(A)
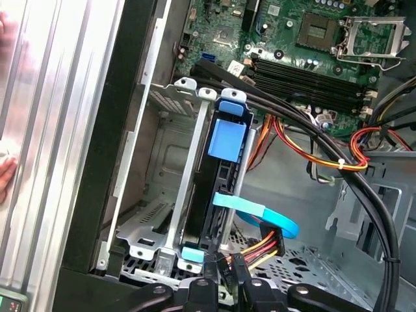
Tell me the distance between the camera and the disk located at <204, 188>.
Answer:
~18.4 cm
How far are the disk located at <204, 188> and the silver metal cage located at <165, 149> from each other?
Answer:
~16.2 cm
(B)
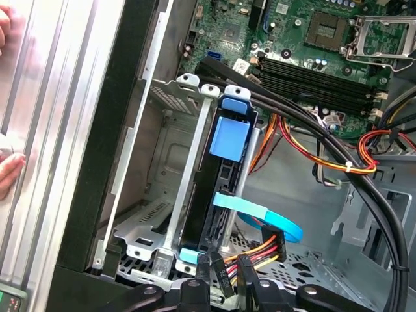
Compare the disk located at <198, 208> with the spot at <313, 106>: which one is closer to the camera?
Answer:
the disk located at <198, 208>
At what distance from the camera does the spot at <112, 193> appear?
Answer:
~16.7 cm
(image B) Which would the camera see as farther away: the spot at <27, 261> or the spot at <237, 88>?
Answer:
the spot at <27, 261>
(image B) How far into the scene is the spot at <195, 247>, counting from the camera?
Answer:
~18.0 cm
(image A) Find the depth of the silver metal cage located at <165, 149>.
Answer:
~33.4 cm
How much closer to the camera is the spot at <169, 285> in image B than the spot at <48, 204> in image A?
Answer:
17.9 cm
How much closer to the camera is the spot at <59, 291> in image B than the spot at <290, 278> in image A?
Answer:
7.6 cm
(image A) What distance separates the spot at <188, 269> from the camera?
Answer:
~18.0 cm
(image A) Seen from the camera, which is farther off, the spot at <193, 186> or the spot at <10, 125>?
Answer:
the spot at <10, 125>
